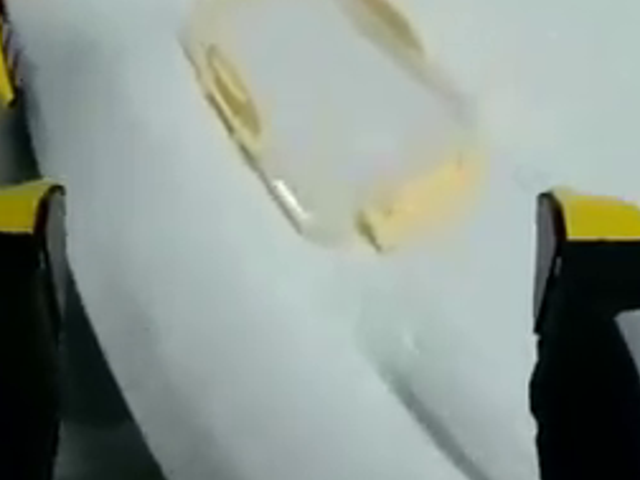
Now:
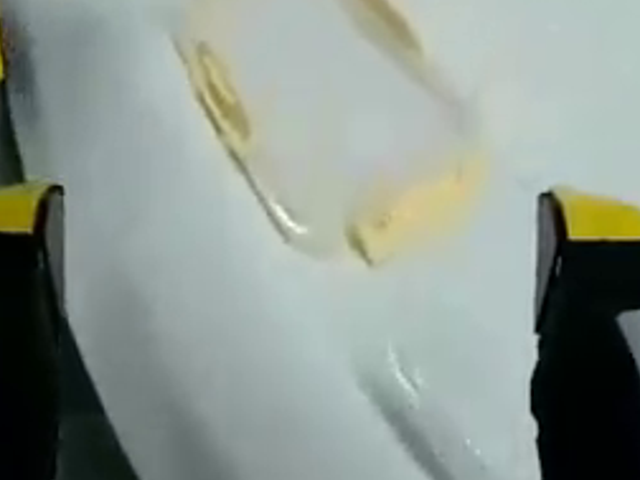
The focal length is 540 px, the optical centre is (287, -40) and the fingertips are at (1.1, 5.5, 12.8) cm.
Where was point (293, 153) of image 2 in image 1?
[301, 149]
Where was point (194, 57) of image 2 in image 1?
[203, 59]
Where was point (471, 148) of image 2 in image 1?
[471, 140]
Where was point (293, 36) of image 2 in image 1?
[297, 39]
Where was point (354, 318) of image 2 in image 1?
[366, 303]
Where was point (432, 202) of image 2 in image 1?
[433, 192]
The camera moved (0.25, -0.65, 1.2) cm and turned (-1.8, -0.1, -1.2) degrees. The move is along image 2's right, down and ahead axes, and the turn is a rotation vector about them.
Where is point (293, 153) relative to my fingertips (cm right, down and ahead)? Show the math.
In image 1: (301, 149)
Lens distortion: small
Corrected for the turn = (301, 149) rotated by (1.8, 0.1, 1.2) degrees = (298, 130)
Shift in y = 130 - 153 = -23 px
Pixels from centre = 130 - (-40) = 170 px
Depth = (focal length * move down - pixels from centre * move ahead) / shift = (540 * (-0.65) - 170 * 1.2) / (-23) = (-351 - 204) / (-23) = -555 / (-23) = 24.1 cm
Right of the camera: about 0.3 cm
Down from the camera: about 9.0 cm
Offset = (right, down, depth) - fingertips = (0.3, 9.0, 24.1) - (1.1, 5.5, 12.8) = (-0.8, 3.5, 11.3) cm
Would closing now pinch that exact spot? no
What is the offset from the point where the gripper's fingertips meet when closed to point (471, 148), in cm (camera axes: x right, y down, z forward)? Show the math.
In image 1: (471, 140)
Lens distortion: large, but it has little effect on this depth
Corrected for the turn = (471, 140) rotated by (1.8, 0.1, 1.2) degrees = (467, 125)
Shift in y = 125 - 148 = -23 px
Pixels from centre = 125 - (-40) = 165 px
Depth = (focal length * move down - pixels from centre * move ahead) / shift = (540 * (-0.65) - 165 * 1.2) / (-23) = (-351 - 198) / (-23) = -549 / (-23) = 23.9 cm
Right of the camera: about 8.8 cm
Down from the camera: about 9.1 cm
Offset = (right, down, depth) - fingertips = (8.8, 9.1, 23.9) - (1.1, 5.5, 12.8) = (7.7, 3.6, 11.1) cm
Would closing now pinch that exact spot? no
